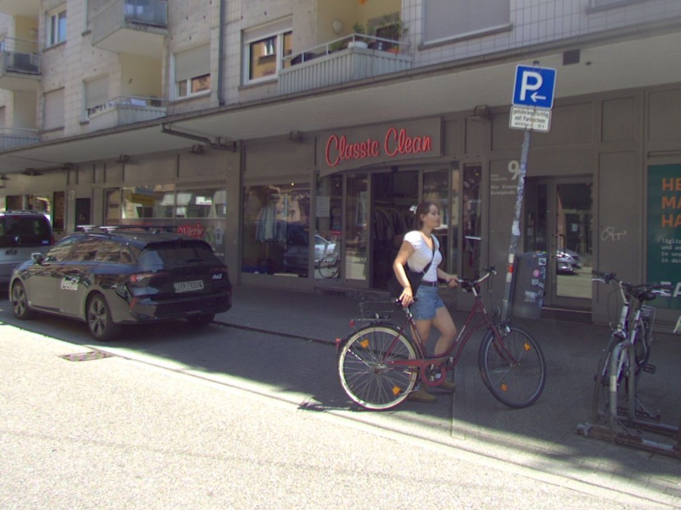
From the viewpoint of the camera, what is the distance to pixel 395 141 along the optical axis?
11.3 metres

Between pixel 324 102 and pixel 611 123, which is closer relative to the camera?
pixel 611 123

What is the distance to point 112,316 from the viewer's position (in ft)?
26.6

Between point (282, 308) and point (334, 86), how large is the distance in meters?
4.02

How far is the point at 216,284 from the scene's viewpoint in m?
8.49

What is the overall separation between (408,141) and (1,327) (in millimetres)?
7385

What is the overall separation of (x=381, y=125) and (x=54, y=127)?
1399 cm

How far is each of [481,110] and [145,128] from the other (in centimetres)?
759

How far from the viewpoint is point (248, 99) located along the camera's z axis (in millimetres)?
13672

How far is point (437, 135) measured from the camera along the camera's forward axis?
10.7m

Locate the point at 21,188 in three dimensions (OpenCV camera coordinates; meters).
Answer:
(-12.17, -2.47, 23.66)

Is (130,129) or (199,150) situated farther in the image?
(199,150)

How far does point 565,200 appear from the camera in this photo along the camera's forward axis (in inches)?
384

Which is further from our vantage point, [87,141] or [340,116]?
[87,141]

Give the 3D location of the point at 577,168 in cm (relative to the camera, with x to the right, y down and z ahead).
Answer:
(358, -127, 907)

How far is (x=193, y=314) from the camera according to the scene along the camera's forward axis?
830 cm

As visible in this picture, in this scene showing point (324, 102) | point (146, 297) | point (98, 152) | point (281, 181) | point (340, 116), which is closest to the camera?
point (146, 297)

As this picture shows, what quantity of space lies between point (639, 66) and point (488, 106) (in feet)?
8.92

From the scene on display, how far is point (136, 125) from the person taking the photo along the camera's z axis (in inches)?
613

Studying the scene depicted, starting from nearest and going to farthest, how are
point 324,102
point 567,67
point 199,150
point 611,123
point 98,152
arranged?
point 567,67, point 611,123, point 324,102, point 199,150, point 98,152

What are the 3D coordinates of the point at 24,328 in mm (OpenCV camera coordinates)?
(-4882, 1093, 9729)

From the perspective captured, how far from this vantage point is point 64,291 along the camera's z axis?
8983mm

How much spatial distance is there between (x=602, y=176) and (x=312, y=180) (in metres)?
5.89
